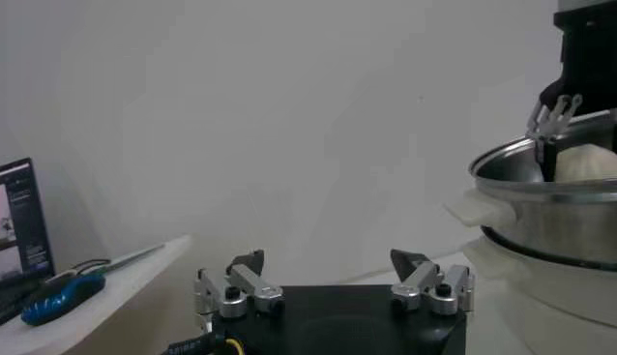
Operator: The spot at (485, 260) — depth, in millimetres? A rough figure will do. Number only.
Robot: 331
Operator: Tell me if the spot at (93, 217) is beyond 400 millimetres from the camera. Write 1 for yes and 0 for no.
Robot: 1
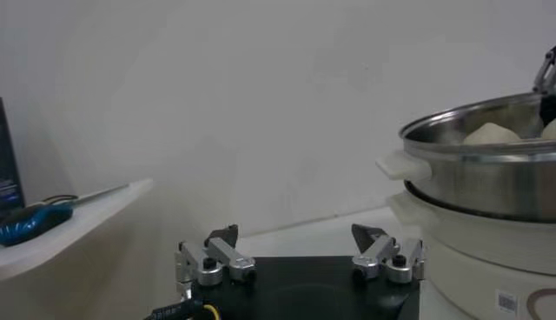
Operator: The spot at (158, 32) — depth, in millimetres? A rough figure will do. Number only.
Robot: 610
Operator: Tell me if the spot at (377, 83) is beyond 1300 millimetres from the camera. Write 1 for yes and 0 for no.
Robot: 0
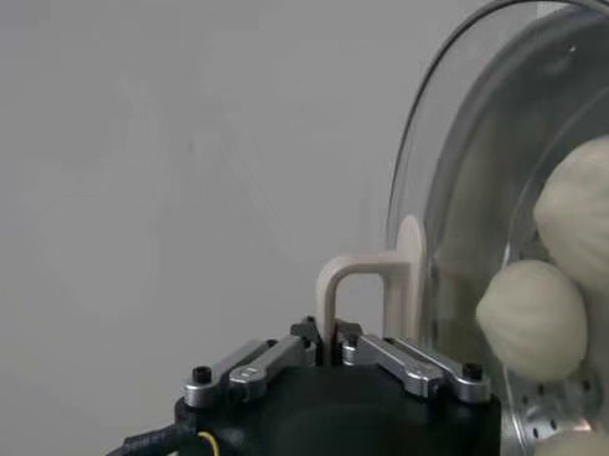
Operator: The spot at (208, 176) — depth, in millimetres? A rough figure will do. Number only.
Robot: 497
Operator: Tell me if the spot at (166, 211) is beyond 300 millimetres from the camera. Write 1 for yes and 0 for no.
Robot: 1
